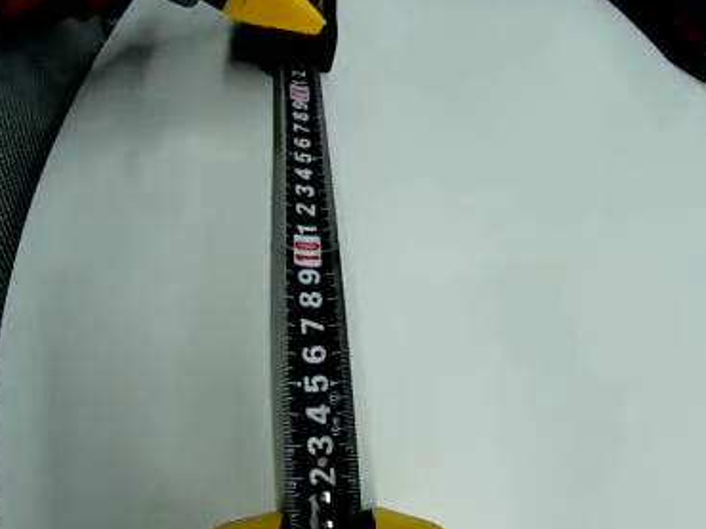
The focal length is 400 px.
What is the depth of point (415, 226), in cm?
16.8
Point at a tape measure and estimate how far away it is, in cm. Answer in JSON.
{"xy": [319, 470], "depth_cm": 11.2}
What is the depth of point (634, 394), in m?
0.140
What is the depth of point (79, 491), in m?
0.127
